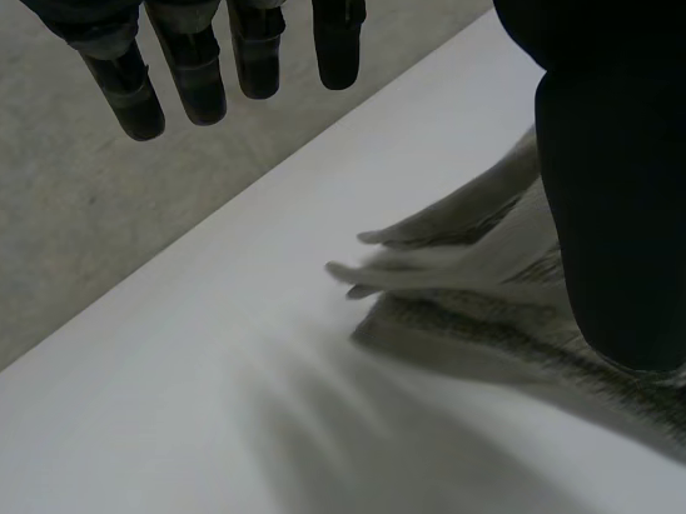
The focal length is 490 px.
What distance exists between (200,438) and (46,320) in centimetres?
37.6

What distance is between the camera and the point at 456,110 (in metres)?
0.575

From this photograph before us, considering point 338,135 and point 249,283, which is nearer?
point 249,283

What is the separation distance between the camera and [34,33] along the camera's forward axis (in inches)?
21.57

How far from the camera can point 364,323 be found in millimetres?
365

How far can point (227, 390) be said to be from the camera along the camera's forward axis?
0.376m

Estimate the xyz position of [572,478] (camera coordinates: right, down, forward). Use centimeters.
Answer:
(11.0, 10.6, 22.7)

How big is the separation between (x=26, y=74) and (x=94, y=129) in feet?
0.272

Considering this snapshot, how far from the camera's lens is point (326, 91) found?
725mm

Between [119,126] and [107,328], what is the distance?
0.244m

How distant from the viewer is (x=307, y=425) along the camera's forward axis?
1.036ft

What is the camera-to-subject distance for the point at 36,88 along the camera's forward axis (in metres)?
0.559

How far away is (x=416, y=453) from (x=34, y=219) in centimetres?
53.3

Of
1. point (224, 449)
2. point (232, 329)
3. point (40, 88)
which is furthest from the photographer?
point (40, 88)

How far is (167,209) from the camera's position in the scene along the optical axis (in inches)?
25.72

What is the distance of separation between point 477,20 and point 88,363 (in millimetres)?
753

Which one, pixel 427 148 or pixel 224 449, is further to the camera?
pixel 427 148

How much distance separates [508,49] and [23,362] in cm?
71.5

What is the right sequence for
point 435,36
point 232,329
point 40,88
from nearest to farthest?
1. point 232,329
2. point 40,88
3. point 435,36

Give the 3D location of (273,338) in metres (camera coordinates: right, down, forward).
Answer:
(-0.057, 0.067, 0.402)

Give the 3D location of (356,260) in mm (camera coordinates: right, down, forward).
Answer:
(12, 3, 429)

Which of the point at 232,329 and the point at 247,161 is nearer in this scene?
the point at 232,329

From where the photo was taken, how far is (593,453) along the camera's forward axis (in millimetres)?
232
